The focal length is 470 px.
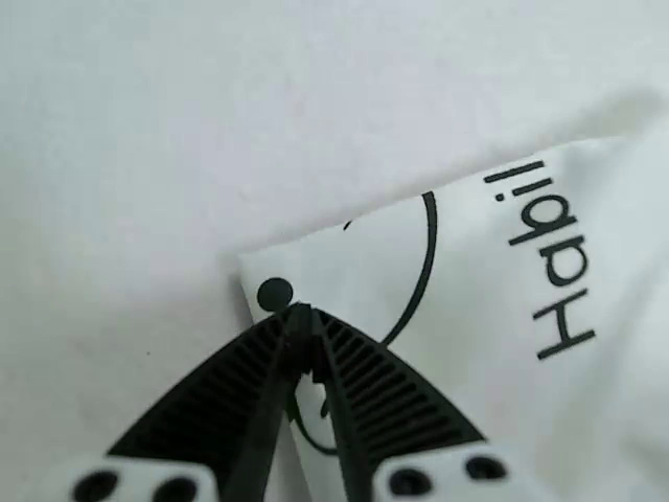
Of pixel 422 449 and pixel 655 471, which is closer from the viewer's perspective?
pixel 422 449

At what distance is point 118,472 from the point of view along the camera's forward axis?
72 mm

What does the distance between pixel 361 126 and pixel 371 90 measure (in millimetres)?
14

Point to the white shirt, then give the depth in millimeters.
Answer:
[491, 263], 162 millimeters

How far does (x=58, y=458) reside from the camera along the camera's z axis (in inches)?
6.05

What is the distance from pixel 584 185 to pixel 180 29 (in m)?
0.15

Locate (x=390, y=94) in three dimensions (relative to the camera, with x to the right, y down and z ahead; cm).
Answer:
(2.0, -5.6, 16.9)

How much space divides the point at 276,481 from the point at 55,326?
8.9 centimetres

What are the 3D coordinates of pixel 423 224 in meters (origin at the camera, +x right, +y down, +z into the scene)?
(0.031, -0.010, 0.163)

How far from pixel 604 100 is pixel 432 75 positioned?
62 millimetres

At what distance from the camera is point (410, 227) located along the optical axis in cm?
16.3

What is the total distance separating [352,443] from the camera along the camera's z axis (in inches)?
3.33

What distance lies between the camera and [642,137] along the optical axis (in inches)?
6.62

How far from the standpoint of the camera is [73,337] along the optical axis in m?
0.16

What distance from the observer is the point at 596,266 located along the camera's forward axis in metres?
0.16

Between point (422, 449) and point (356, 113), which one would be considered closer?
point (422, 449)

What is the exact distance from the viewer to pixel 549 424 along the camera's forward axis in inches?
6.14
